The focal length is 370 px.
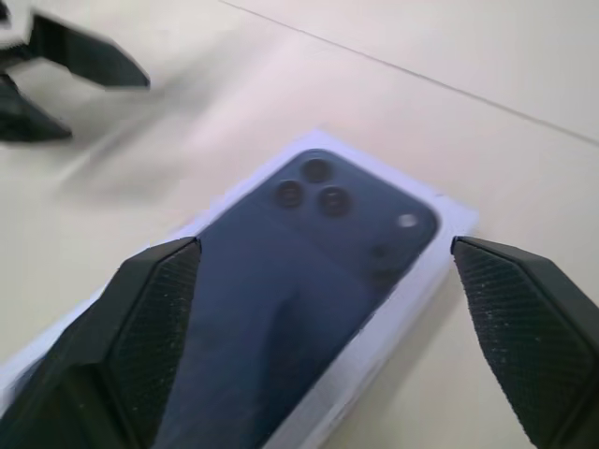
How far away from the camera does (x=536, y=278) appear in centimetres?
7.0

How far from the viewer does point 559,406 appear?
0.206 ft

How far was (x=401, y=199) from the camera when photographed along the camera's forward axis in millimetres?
165

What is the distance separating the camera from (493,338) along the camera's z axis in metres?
0.082

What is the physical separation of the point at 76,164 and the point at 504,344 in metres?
0.257

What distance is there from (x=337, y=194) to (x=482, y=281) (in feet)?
0.294

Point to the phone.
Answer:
[299, 271]

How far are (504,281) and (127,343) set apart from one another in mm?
75

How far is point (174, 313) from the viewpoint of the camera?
0.080m

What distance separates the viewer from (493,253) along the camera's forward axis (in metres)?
0.083

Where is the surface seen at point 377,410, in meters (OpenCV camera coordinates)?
(0.029, 0.065, 0.127)

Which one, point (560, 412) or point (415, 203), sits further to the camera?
point (415, 203)

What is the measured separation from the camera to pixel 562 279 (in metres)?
0.070

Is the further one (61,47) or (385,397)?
(61,47)

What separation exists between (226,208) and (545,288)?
13.4 centimetres

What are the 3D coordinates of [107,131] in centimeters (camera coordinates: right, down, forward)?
(-13.2, -6.5, 25.9)

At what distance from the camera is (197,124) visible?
25.4cm

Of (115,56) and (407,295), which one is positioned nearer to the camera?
(407,295)
